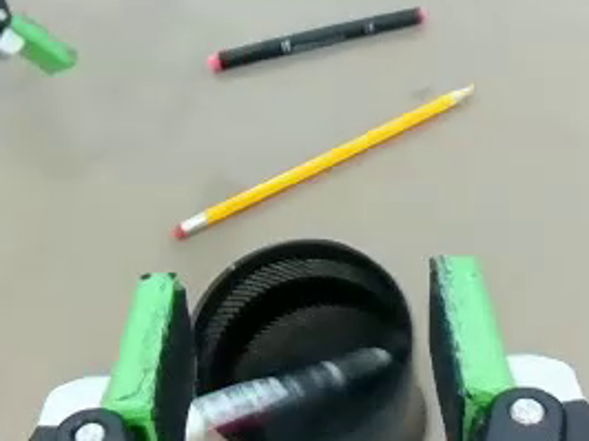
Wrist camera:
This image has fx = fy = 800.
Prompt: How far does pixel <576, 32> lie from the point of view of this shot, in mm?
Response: Its depth is about 445 mm.

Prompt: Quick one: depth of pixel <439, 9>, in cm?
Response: I'd estimate 47.4 cm.

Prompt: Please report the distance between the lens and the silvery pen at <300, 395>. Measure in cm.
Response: The depth is 26.6 cm.

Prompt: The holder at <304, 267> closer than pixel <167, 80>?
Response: Yep.

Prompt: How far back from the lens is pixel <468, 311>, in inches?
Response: It's about 5.3 in away.

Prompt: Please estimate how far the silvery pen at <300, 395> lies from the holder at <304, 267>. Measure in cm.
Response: Somewhere around 5.6 cm.

